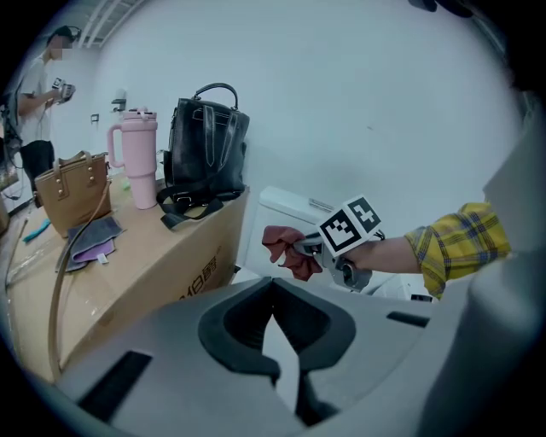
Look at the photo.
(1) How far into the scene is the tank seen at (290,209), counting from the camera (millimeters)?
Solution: About 343 millimeters.
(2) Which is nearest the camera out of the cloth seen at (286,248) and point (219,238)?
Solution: I'd say the cloth seen at (286,248).
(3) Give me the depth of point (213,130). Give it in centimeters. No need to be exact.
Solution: The depth is 27 centimeters.
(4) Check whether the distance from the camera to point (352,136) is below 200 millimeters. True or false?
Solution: false
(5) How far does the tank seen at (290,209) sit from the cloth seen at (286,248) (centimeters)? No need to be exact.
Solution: Somewhere around 11 centimeters.
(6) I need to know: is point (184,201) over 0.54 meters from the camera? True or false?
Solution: false
